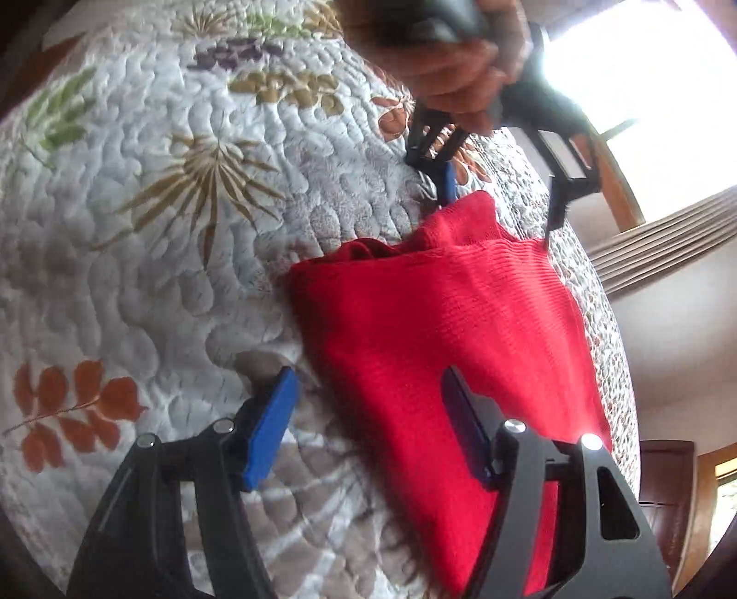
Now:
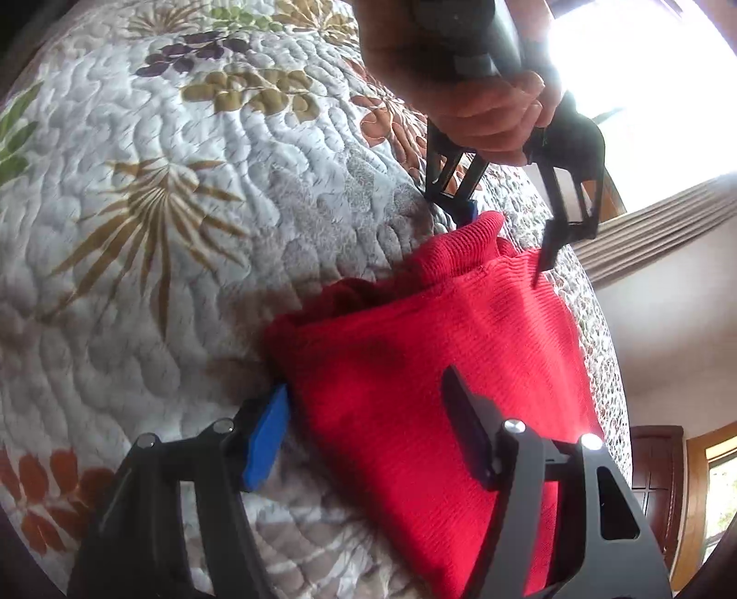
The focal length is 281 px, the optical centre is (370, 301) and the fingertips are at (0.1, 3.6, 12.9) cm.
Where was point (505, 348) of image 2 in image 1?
[505, 316]
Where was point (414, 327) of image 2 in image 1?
[418, 280]
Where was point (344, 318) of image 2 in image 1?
[358, 265]
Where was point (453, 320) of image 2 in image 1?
[454, 280]
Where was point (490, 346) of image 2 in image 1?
[489, 310]
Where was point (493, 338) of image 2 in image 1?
[493, 304]
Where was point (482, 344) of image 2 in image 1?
[481, 306]
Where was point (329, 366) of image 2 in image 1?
[343, 305]
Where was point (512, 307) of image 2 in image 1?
[513, 284]
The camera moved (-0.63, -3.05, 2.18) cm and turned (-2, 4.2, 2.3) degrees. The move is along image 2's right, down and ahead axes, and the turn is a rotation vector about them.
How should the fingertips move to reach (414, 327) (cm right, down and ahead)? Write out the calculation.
In image 1: (418, 280)
Lens distortion: small
With the camera's turn undone = (418, 280) rotated by (2, -4.2, -2.3) degrees = (396, 269)
Disparity in y = 269 - 327 = -58 px
Pixels from centre = 269 - 301 = -32 px
Depth = (focal length * move down - pixels from centre * move ahead) / disparity = (281 * (-3.05) - (-32) * 2.18) / (-58) = (-857.05 - (-69.76)) / (-58) = -787.29 / (-58) = 13.6 cm
Right of the camera = (x - centre x) * depth / focal length = (414 - 370) * 13.6 / 281 = 2.1 cm
Down from the camera = (y - centre y) * depth / focal length = (327 - 301) * 13.6 / 281 = 1.3 cm
Offset = (right, down, depth) - fingertips = (2.1, 1.3, 13.6) - (0.1, 3.6, 12.9) = (2.0, -2.3, 0.7) cm
Would the fingertips close on that exact spot? no
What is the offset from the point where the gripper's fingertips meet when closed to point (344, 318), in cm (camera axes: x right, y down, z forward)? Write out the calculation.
In image 1: (358, 265)
Lens distortion: small
With the camera's turn undone = (358, 265) rotated by (2, -4.2, -2.3) degrees = (335, 256)
Disparity in y = 256 - 318 = -62 px
Pixels from centre = 256 - 301 = -45 px
Depth = (focal length * move down - pixels from centre * move ahead) / disparity = (281 * (-3.05) - (-45) * 2.18) / (-62) = (-857.05 - (-98.1)) / (-62) = -758.95 / (-62) = 12.2 cm
Right of the camera = (x - centre x) * depth / focal length = (344 - 370) * 12.2 / 281 = -1.1 cm
Down from the camera = (y - centre y) * depth / focal length = (318 - 301) * 12.2 / 281 = 0.7 cm
Offset = (right, down, depth) - fingertips = (-1.1, 0.7, 12.2) - (0.1, 3.6, 12.9) = (-1.2, -2.9, -0.7) cm
Would the fingertips close on that exact spot? no
